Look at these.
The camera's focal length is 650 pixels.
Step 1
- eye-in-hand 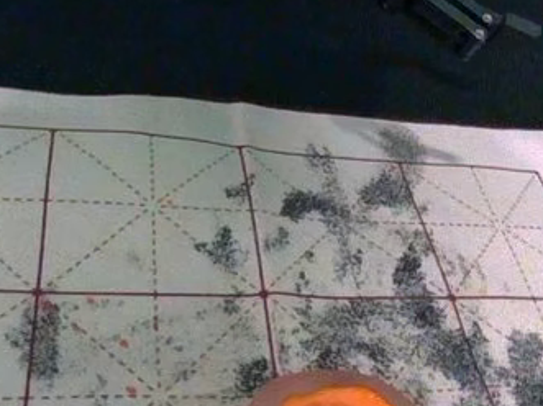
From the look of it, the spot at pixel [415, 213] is 0.360 m from the camera.
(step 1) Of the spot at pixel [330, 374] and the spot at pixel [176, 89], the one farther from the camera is the spot at pixel [176, 89].
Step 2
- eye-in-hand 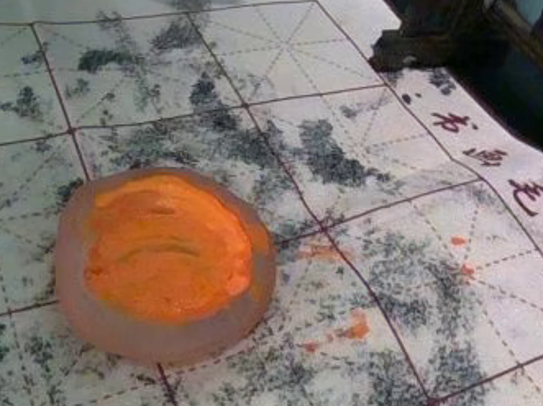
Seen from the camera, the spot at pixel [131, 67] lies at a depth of 0.384 m.
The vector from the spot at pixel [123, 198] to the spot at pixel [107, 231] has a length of 0.020 m.
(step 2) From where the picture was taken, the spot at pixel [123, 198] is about 0.295 m away.
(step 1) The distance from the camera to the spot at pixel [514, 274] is 0.344 m.
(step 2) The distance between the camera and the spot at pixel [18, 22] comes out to 0.396 m.
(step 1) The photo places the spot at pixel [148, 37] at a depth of 0.418 m.
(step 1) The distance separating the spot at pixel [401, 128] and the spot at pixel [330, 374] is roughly 0.200 m.
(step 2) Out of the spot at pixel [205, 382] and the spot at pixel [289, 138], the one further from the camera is the spot at pixel [289, 138].
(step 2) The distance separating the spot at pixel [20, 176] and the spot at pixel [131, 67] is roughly 0.104 m.
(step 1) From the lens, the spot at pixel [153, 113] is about 0.367 m away.
